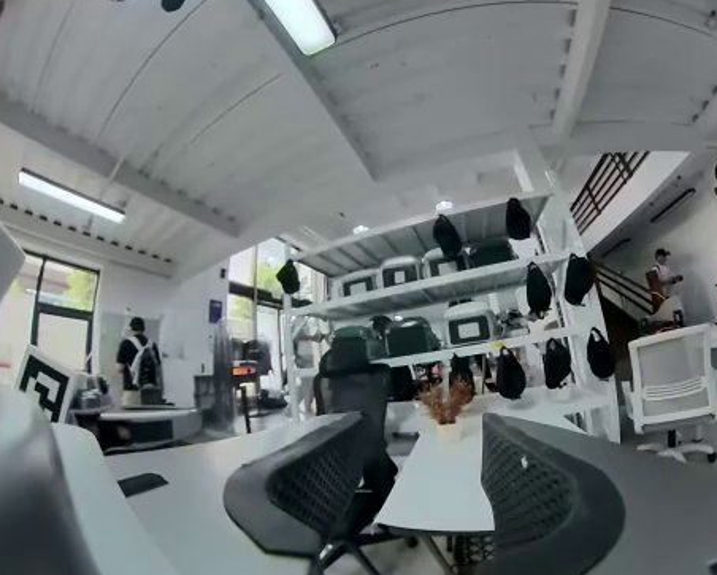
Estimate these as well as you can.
> Which is the far one, the table at x=446, y=493 or the surface at x=521, y=475?
The table at x=446, y=493.
> In terms of distance from the camera, does the surface at x=253, y=108 exceed the surface at x=194, y=307? Answer yes or no.
No.
> Which object lies further away from the lens, the surface at x=210, y=153 or the surface at x=503, y=404?
The surface at x=210, y=153.
> What's the camera's distance to the surface at x=208, y=183 in centimeters?
236 centimeters.
> How much distance separates the camera from the surface at x=314, y=104 in centimeters?
146 centimeters.
